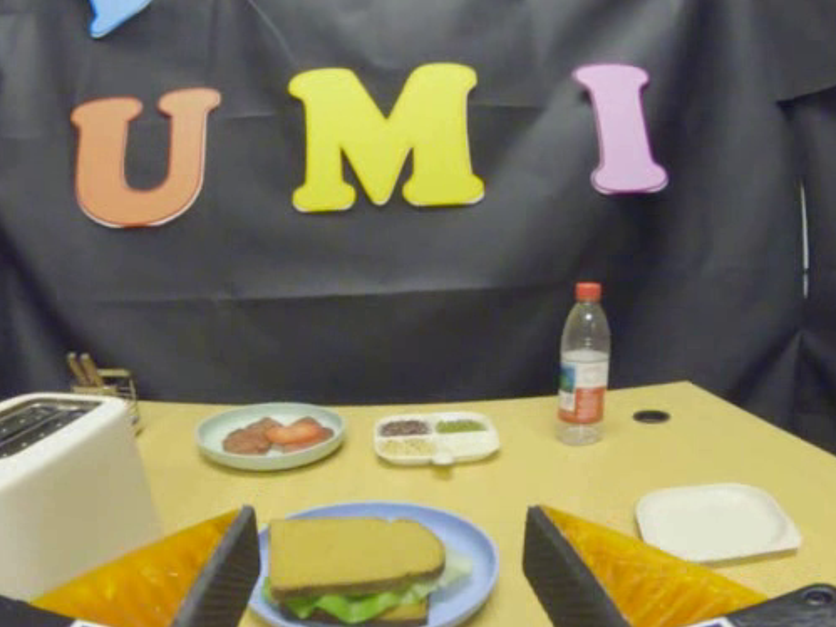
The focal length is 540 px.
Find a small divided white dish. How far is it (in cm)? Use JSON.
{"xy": [436, 436], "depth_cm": 67.7}
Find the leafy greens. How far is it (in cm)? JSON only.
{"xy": [345, 606], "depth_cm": 29.4}
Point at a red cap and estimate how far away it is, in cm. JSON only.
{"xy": [590, 294], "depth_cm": 64.6}
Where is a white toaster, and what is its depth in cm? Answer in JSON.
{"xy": [15, 490], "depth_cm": 21.5}
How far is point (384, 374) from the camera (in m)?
0.986
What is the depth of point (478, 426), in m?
0.713
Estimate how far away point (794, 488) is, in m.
0.410
